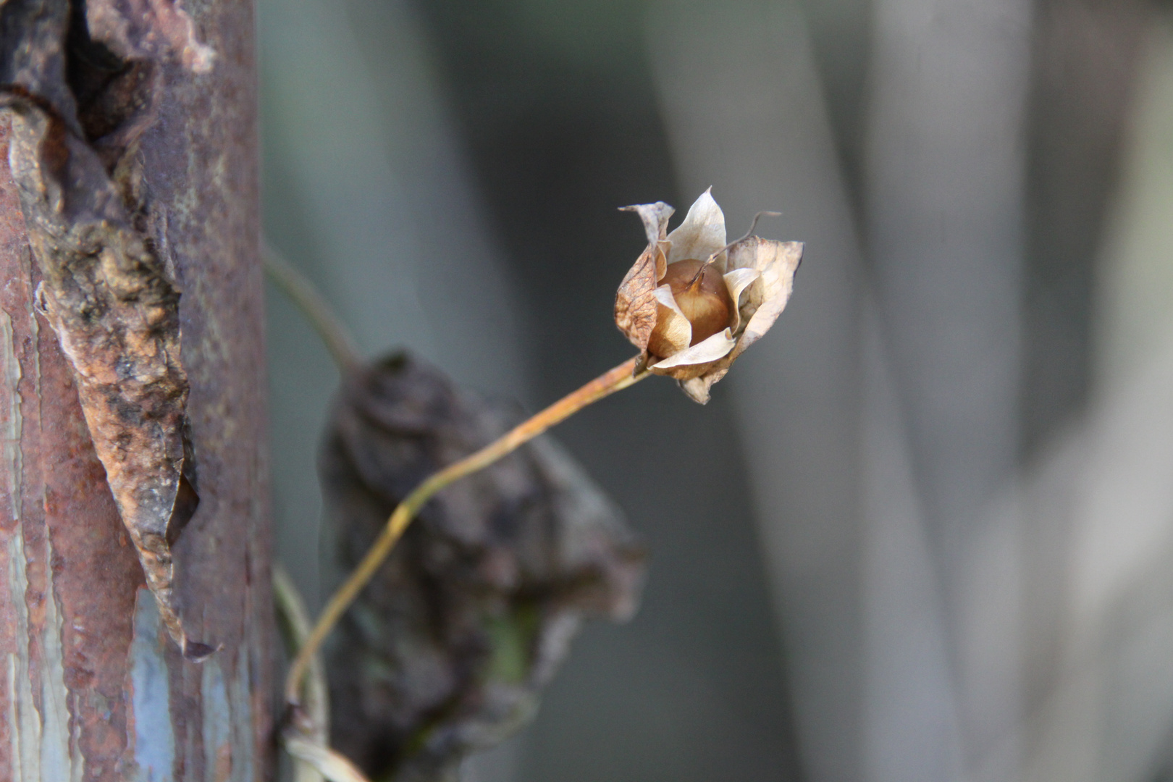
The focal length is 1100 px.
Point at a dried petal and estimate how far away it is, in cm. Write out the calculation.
Position in the image: (753, 301)
Edges: (700, 403), (783, 242)
Apparent size = sqrt((783 - 700)^2 + (403 - 242)^2) = 181 px
True size: about 1.5 cm
Distance = focal length * true size / apparent size = 1100 * 1.5 / 181 = 9.1 cm
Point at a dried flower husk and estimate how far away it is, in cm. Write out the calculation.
Position in the image: (664, 310)
Edges: (654, 372), (749, 236)
Apparent size = sqrt((749 - 654)^2 + (372 - 236)^2) = 166 px
True size: about 1.4 cm
Distance = focal length * true size / apparent size = 1100 * 1.4 / 166 = 9.3 cm
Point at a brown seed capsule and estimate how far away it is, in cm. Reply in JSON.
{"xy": [700, 297], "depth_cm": 9.4}
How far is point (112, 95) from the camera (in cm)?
8.3
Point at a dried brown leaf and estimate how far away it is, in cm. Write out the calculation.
Position in the image: (643, 276)
Edges: (631, 342), (657, 202)
Apparent size = sqrt((657 - 631)^2 + (342 - 202)^2) = 142 px
True size: about 1.2 cm
Distance = focal length * true size / apparent size = 1100 * 1.2 / 142 = 9.3 cm
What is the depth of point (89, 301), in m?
0.083
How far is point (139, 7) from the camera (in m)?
0.082
